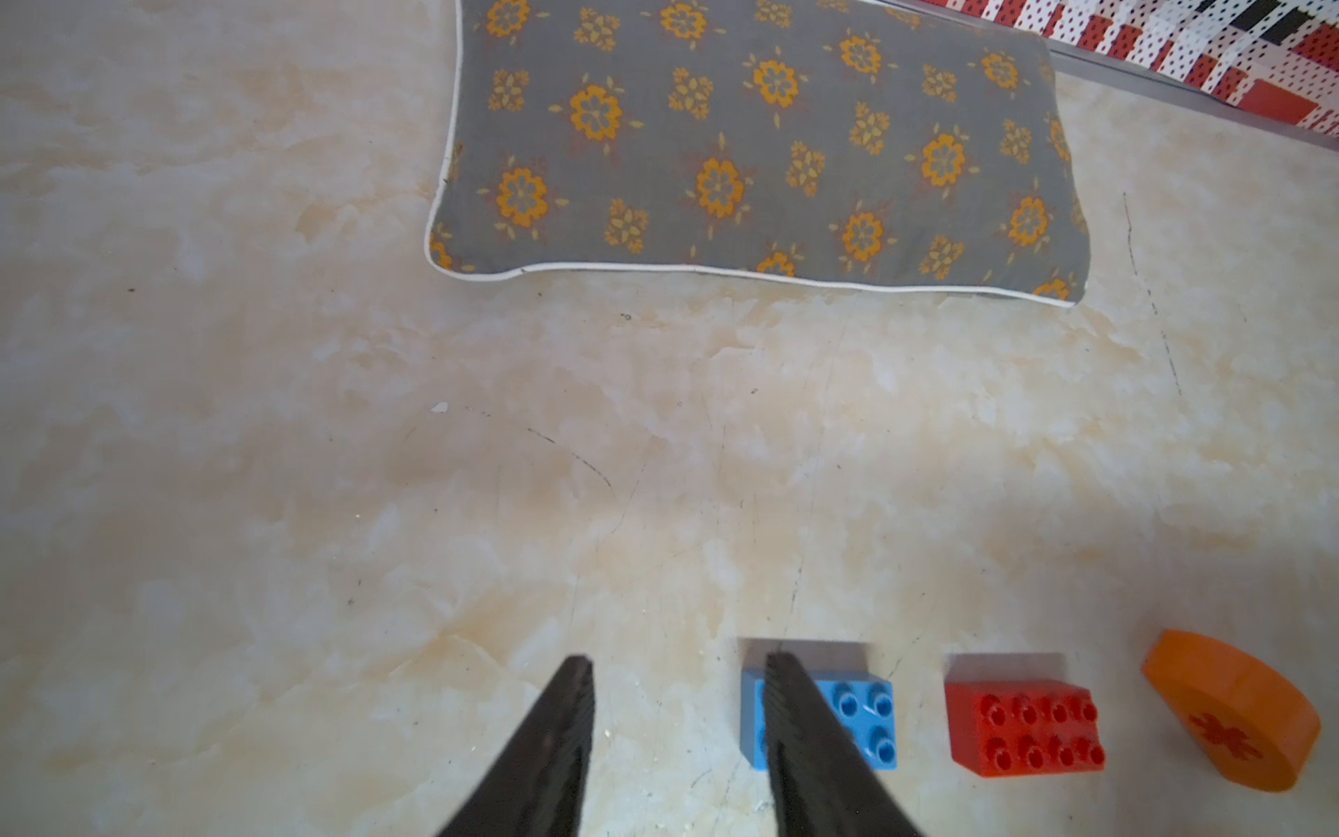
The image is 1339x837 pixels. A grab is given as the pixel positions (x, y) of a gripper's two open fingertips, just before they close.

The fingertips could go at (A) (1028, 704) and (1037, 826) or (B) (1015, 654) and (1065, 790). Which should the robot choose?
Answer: B

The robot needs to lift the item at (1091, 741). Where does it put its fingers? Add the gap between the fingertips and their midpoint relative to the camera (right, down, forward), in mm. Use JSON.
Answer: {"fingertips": [[1005, 656], [1024, 790]], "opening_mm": 54, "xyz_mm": [163, 139, 227]}

